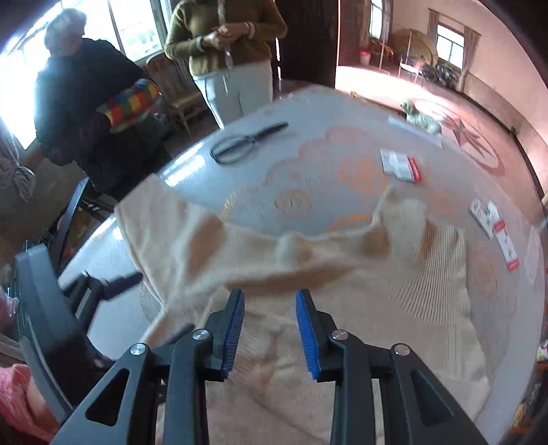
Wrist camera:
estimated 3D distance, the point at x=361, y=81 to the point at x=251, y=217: 364.9 cm
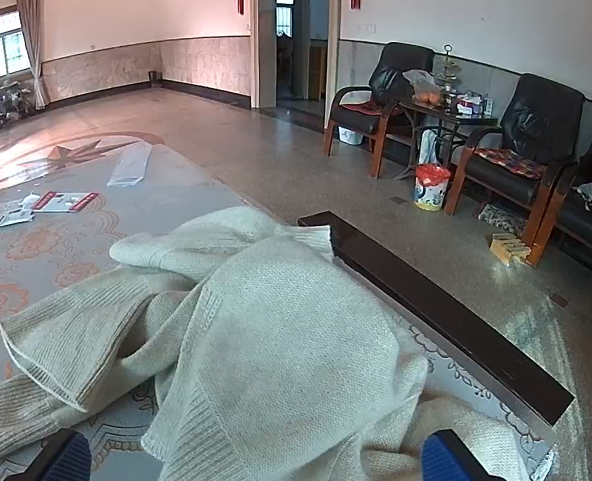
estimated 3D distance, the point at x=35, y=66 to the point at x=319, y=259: 683.5 cm
